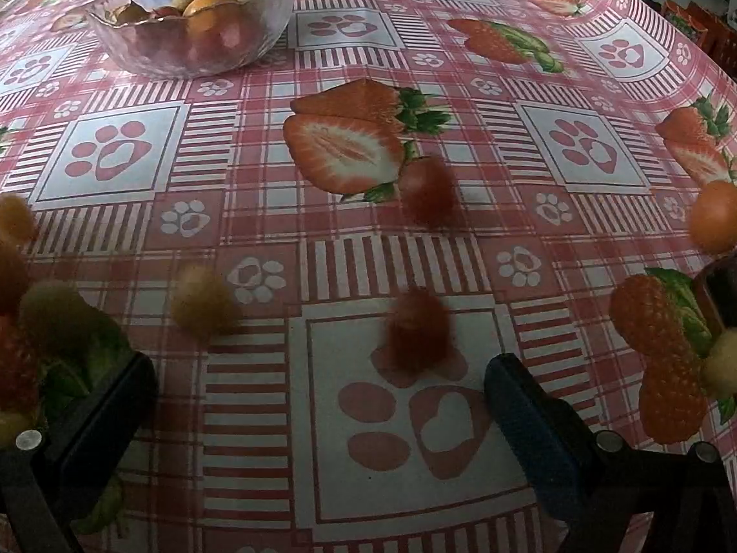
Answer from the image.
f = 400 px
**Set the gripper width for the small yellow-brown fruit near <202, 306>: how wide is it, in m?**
Roughly 0.021 metres.

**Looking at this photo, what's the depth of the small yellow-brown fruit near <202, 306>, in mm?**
Roughly 120 millimetres.

